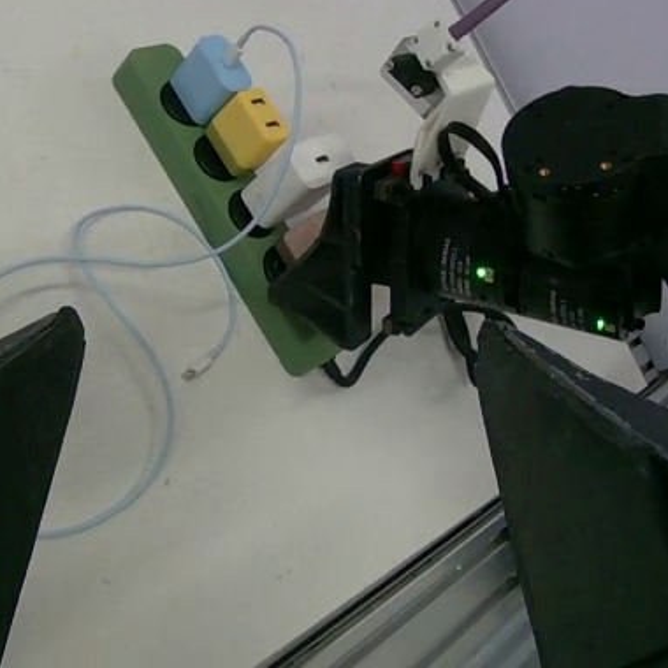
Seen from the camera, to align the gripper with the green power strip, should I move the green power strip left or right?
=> right
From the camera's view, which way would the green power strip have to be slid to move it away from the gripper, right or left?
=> left
